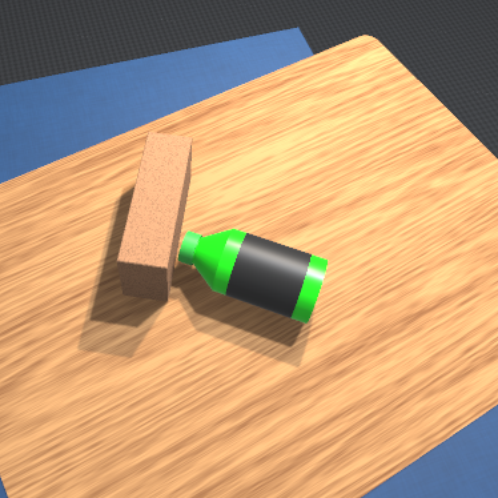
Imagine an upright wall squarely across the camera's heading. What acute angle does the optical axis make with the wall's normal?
Approx. 61 degrees
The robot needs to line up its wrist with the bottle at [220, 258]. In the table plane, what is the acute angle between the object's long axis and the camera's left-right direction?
Approx. 18 degrees
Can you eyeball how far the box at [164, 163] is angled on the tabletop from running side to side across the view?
Approx. 84 degrees
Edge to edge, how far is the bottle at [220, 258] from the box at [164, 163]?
Approx. 0.4 cm
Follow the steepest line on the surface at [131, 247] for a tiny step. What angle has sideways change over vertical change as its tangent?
Approx. 90 degrees
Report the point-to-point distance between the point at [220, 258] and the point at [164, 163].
Approx. 10.6 cm
